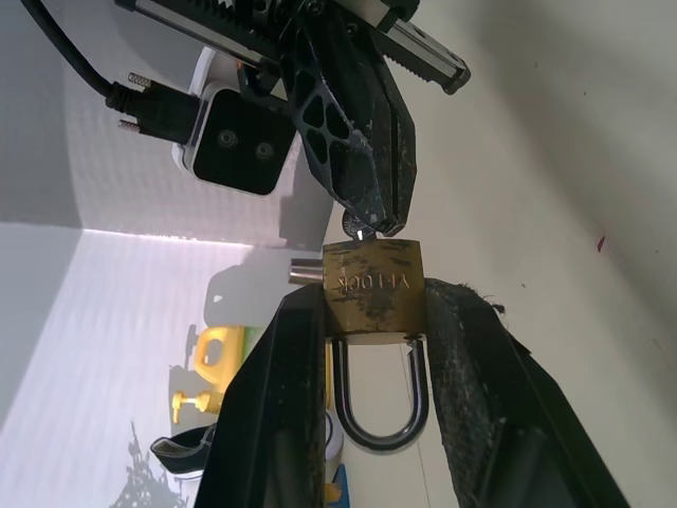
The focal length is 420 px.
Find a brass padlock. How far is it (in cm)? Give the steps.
Position in the image: (374, 283)
Edge pixels: (325, 294), (423, 289)
Apparent size = √((423 - 325)² + (294 - 289)²) = 98 px
Real size ≈ 2.2 cm
Depth = focal length × real size / apparent size = 420 × 2.2 / 98 = 9.4 cm
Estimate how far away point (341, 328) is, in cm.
9.4
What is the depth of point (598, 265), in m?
0.157
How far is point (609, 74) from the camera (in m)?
0.157
